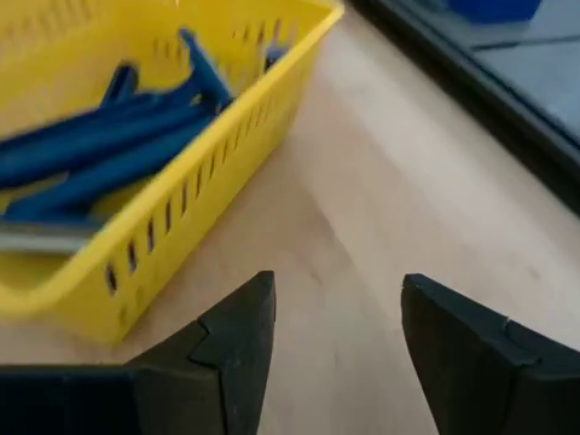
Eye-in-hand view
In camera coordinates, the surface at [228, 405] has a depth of 6.3 centimetres.
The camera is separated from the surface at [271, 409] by 11.6 centimetres.
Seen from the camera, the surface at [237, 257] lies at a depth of 14.9 centimetres.
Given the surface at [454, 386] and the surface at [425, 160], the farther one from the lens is the surface at [425, 160].
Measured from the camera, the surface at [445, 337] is 7.7 centimetres away.
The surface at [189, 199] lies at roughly 11.6 centimetres from the camera.
